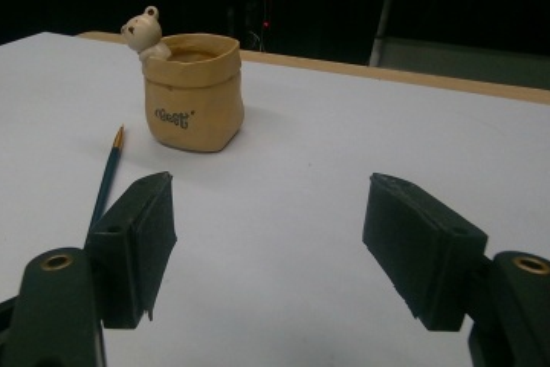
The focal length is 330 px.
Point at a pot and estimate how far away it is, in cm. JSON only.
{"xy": [194, 94], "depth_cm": 24.5}
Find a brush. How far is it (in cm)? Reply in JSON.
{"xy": [106, 179], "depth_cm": 25.2}
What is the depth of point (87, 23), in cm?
101.0
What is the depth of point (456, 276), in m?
0.071
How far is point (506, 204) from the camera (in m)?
0.217
